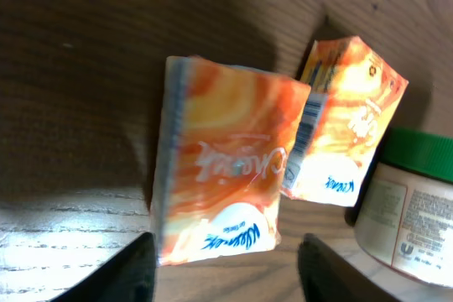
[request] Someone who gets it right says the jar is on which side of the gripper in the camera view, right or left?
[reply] right
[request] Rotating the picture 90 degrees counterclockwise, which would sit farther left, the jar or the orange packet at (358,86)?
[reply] the orange packet
